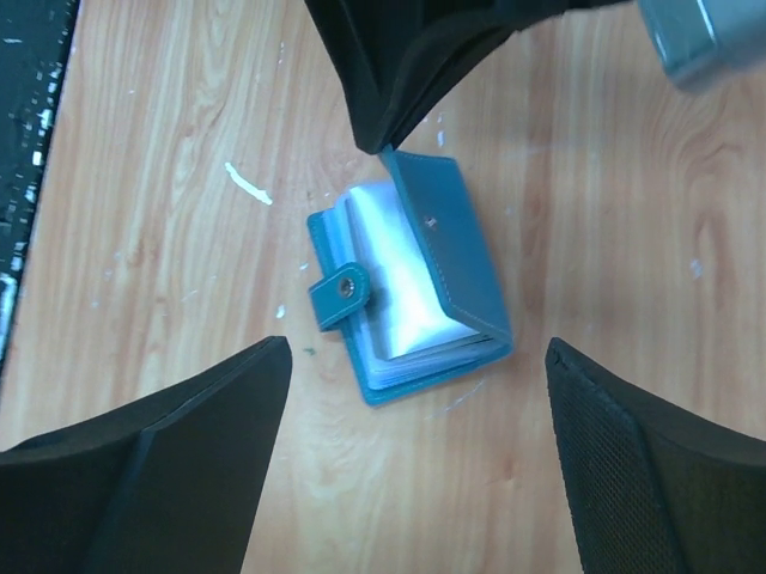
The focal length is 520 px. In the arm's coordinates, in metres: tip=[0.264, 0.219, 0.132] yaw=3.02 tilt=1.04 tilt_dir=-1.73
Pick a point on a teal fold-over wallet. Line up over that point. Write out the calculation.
Teal fold-over wallet: pixel (406, 293)
Where the gripper would land: (407, 358)
Offset right in the picture ~ -0.002 m
Offset up in the picture ~ 0.029 m
Picture right, in the arm's axes = (cos(yaw), sin(yaw)) = (cos(3.02), sin(3.02)) = (-0.993, 0.121)
Picture up, in the arm's axes = (-sin(yaw), cos(yaw)) = (-0.121, -0.993)
Move = offset right * picture right + offset up * picture up = -0.002 * (-0.993, 0.121) + 0.029 * (-0.121, -0.993) = (-0.002, -0.029) m
Goal = tip + move = (0.264, 0.219) + (-0.002, -0.029) = (0.262, 0.190) m
Distance to move = sqrt((-0.002)**2 + (-0.029)**2) = 0.029 m
Lined up before the move (within 0.02 m)? 0.029 >= 0.02, so no
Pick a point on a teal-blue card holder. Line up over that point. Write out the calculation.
Teal-blue card holder: pixel (427, 179)
Where the gripper would land: (407, 358)
Offset right in the picture ~ 0.008 m
Offset up in the picture ~ 0.077 m
Picture right, in the arm's axes = (cos(yaw), sin(yaw)) = (cos(3.02), sin(3.02)) = (-0.993, 0.121)
Picture up, in the arm's axes = (-sin(yaw), cos(yaw)) = (-0.121, -0.993)
Move = offset right * picture right + offset up * picture up = 0.008 * (-0.993, 0.121) + 0.077 * (-0.121, -0.993) = (-0.017, -0.075) m
Goal = tip + move = (0.264, 0.219) + (-0.017, -0.075) = (0.247, 0.144) m
Distance to move = sqrt((-0.017)**2 + (-0.075)**2) = 0.077 m
Lined up before the move (within 0.02 m)? 0.077 >= 0.02, so no
